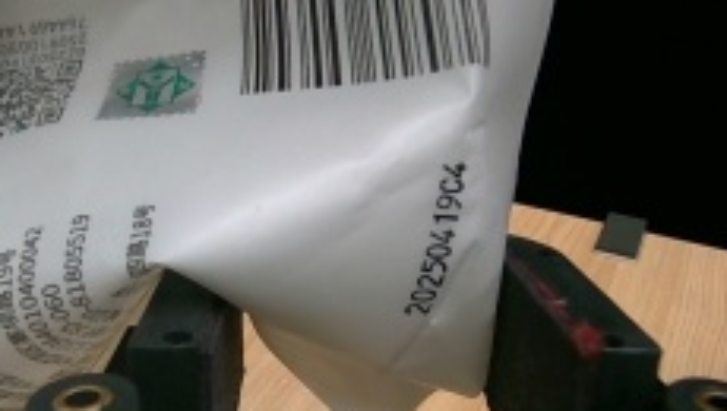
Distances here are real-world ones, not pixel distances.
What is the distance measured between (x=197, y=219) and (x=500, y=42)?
40mm

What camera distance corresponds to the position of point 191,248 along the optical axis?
75 millimetres

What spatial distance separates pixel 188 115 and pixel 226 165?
1.1 centimetres

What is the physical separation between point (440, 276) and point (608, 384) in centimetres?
2.2

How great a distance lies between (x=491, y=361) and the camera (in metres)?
0.094

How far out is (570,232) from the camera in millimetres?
387

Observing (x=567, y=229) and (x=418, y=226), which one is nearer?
(x=418, y=226)

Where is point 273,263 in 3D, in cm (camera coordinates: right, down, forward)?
(-1.0, 0.7, 7.6)

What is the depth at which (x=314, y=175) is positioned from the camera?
7.8 cm

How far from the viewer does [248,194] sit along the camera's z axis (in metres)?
0.078

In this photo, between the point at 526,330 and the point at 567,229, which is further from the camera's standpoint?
the point at 567,229

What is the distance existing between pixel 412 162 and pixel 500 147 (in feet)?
0.038

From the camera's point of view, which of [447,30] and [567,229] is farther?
[567,229]

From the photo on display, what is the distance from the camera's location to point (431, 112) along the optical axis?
8.0 cm

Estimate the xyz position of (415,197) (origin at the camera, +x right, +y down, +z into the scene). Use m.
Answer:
(0.006, -0.001, 0.079)

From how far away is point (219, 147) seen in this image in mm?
84

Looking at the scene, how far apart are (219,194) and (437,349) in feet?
0.112

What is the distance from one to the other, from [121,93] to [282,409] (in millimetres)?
190

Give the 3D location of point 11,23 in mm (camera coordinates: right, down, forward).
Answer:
(-48, -25, 90)

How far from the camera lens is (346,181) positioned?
0.077m

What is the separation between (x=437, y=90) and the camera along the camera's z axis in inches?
3.19
